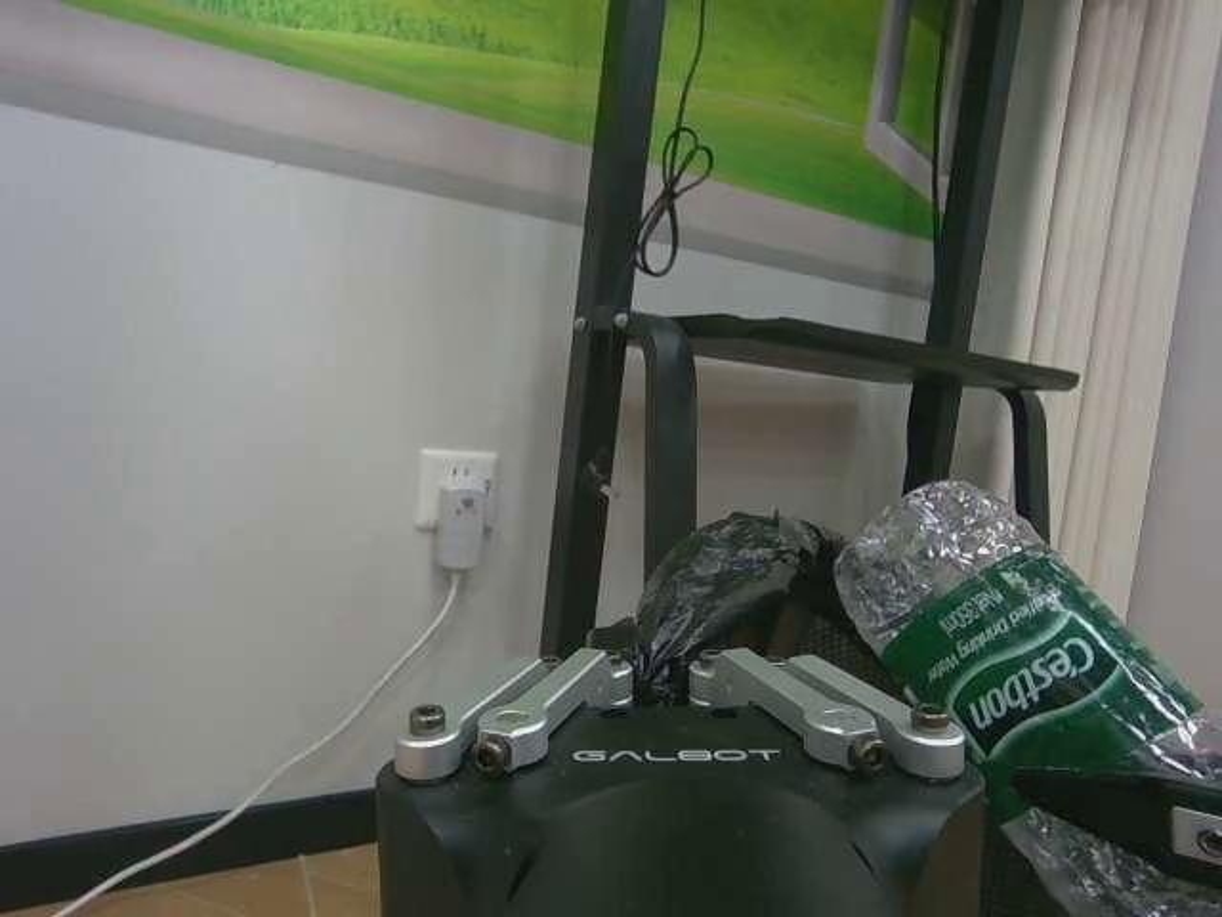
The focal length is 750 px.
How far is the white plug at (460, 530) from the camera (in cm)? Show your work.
Real span ≈ 9.9 cm
Edge pixels: (458, 570), (463, 477)
Apparent span = √((463 - 458)² + (570 - 477)²) = 93 px
Distance from the camera = focal length × real span / apparent span = 750 × 9.9 / 93 = 79.8 cm
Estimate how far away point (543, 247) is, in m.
0.818
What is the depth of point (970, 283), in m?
0.967
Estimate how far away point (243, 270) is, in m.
0.687
